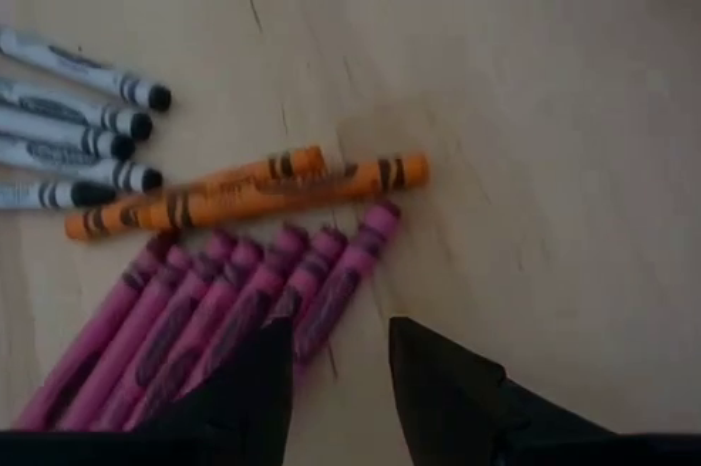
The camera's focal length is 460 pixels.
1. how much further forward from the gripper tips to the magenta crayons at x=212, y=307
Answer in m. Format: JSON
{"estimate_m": 0.021}
